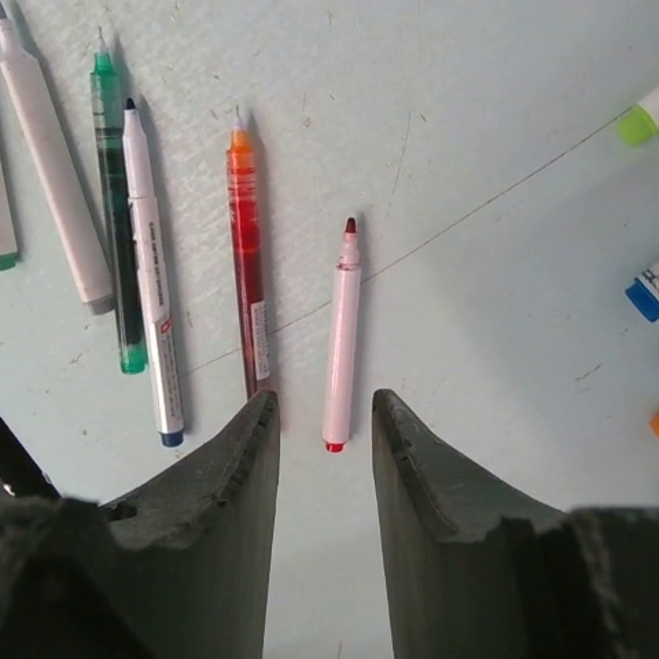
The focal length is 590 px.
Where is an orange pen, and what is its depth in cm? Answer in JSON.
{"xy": [242, 164], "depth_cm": 19.4}
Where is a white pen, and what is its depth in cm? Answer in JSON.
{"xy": [137, 158], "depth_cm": 20.3}
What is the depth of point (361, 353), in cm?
21.5
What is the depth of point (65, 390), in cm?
25.5
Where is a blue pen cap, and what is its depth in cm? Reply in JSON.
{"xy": [643, 298], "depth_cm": 17.5}
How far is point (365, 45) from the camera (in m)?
0.180
